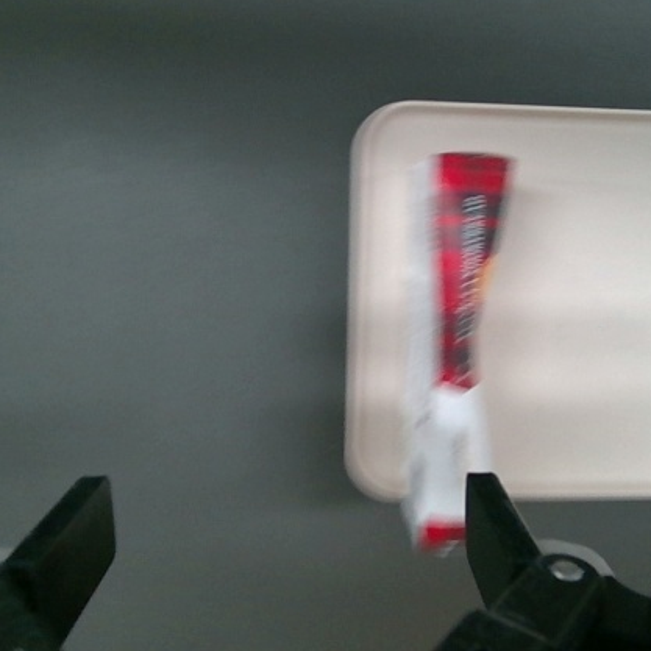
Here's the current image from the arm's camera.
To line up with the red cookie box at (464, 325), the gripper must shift right.
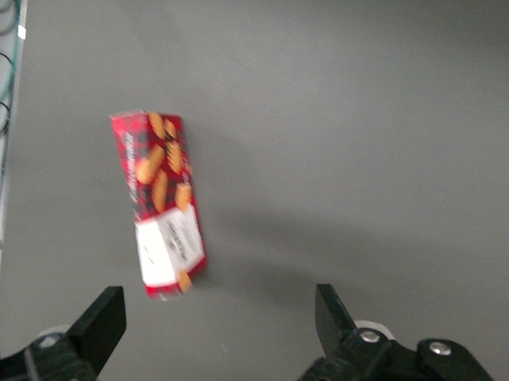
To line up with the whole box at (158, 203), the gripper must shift left.
